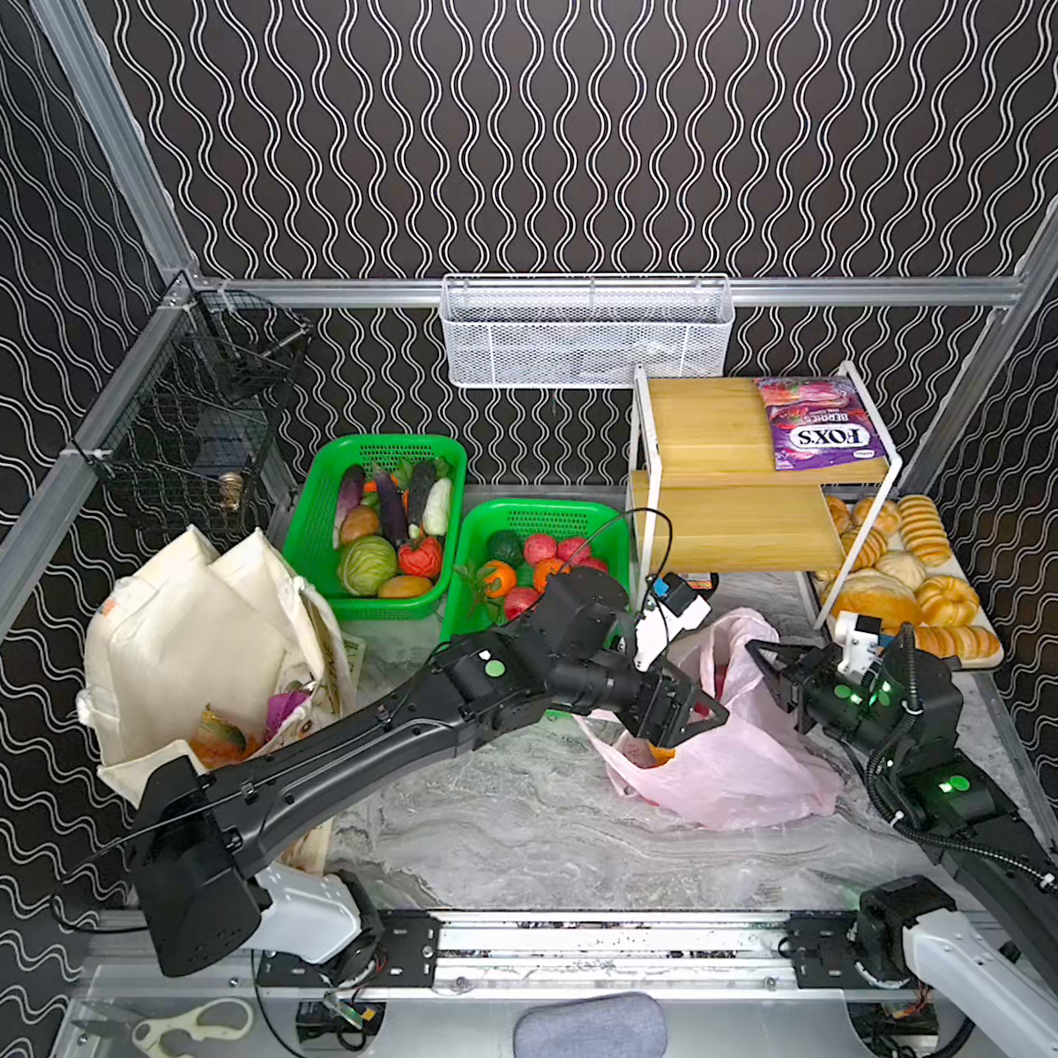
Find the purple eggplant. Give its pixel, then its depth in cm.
(391, 512), 113.7 cm
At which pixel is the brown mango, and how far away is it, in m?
(393, 586), 1.009 m
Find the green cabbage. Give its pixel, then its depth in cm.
(365, 562), 100.8 cm
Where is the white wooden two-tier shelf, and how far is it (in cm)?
(729, 474), 78.7 cm
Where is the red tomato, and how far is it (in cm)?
(420, 556), 104.8 cm
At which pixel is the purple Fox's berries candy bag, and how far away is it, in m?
(815, 421), 0.802 m
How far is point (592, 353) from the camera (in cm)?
97.8
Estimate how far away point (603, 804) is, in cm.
87.1
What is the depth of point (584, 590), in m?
0.533
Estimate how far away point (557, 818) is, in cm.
86.0
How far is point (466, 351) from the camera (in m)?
0.887
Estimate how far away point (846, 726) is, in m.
0.653
